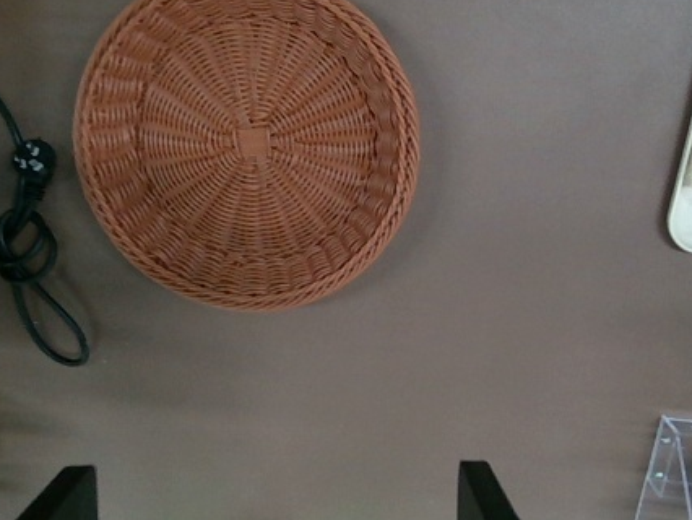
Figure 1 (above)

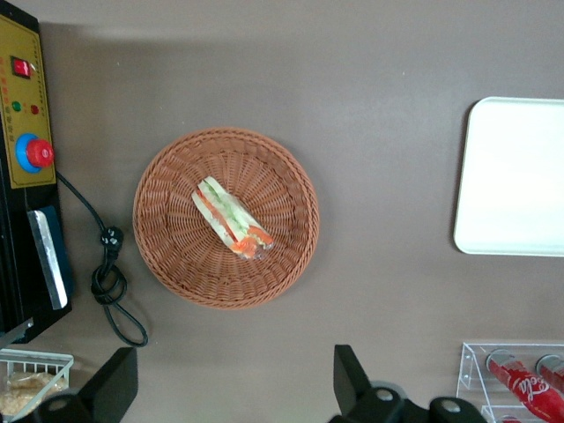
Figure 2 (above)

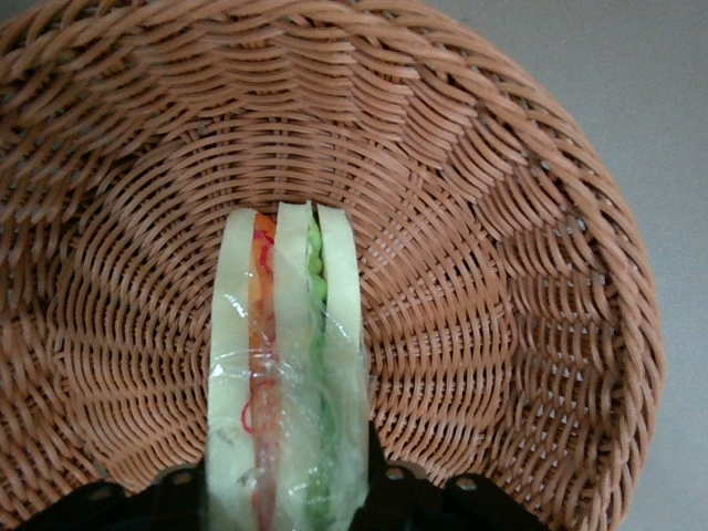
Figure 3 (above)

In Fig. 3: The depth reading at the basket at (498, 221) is 6.8 inches.
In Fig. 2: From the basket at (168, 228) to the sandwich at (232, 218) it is 4.8 inches.
